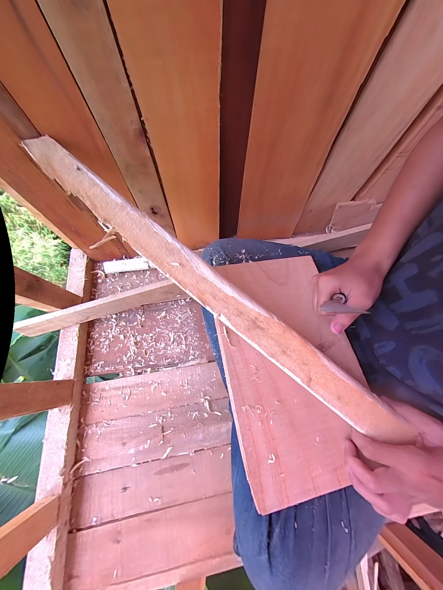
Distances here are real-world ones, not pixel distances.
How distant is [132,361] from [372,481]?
0.485m

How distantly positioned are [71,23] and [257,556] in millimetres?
606

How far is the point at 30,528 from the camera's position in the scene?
32.0 cm

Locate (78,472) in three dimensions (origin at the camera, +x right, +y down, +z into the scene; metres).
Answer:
(-0.301, 0.372, 0.419)

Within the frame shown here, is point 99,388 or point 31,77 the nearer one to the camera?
point 31,77

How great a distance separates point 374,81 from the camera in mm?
303

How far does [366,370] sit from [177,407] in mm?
395

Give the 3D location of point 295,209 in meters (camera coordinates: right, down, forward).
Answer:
(0.199, -0.229, 0.535)

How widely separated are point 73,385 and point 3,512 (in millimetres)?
863

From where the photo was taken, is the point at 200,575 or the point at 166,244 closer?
the point at 166,244

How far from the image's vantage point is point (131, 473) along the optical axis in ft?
1.392

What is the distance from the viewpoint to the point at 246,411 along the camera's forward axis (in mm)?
258

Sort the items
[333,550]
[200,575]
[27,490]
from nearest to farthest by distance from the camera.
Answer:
1. [333,550]
2. [200,575]
3. [27,490]

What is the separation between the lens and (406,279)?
0.241 meters

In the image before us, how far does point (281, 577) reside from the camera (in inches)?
8.25

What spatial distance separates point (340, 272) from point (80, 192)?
0.369 meters

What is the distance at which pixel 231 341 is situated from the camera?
0.967 ft

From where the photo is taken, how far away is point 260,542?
22.8cm

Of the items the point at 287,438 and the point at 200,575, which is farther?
the point at 200,575

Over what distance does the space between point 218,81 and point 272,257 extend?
0.271 m

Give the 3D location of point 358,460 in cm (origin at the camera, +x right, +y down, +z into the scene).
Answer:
(15.7, 19.1, 22.9)

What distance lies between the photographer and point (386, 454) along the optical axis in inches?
8.70

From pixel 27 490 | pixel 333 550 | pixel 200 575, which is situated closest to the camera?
pixel 333 550
